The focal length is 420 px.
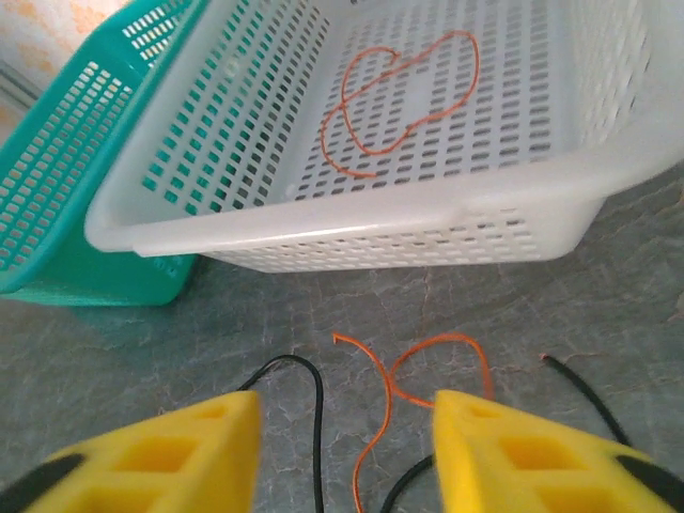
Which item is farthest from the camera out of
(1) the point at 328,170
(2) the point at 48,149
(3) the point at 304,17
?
(2) the point at 48,149

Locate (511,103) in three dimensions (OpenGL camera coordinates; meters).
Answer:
(0.100, 0.091, -0.252)

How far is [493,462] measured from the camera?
6.1 centimetres

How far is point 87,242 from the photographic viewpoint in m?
0.227

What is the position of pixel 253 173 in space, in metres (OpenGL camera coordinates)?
(-0.067, 0.057, -0.302)

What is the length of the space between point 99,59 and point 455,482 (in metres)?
0.566

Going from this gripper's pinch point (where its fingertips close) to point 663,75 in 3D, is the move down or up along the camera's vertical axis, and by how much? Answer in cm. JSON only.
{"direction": "up", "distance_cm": 7.9}

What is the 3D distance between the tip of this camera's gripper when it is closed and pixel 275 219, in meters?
0.071

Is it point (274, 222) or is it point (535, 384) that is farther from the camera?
point (535, 384)

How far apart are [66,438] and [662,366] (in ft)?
1.209

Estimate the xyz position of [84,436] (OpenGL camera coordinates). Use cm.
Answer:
(-18.6, -13.1, -29.5)

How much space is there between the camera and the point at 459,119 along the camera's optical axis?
26.4 centimetres

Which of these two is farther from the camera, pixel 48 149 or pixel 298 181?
pixel 48 149

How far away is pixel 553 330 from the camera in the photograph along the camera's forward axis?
0.183m

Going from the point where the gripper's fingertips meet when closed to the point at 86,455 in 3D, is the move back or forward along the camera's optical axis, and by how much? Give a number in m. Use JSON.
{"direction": "back", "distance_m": 0.030}

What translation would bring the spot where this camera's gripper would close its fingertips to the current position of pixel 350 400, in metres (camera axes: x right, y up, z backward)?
(0.001, -0.040, -0.119)

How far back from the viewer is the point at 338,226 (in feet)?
0.415

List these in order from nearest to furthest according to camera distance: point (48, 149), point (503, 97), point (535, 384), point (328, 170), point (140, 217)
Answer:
point (535, 384), point (140, 217), point (503, 97), point (328, 170), point (48, 149)

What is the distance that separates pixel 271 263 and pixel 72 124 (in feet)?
1.165

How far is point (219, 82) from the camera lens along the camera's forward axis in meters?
0.289

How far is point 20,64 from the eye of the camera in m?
0.645

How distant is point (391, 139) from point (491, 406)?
0.764 feet

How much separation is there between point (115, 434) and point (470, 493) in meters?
0.061

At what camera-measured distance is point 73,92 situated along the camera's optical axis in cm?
45.0

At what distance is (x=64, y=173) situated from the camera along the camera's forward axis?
1.422ft

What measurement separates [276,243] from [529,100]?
0.188 metres

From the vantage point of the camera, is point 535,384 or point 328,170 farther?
point 328,170
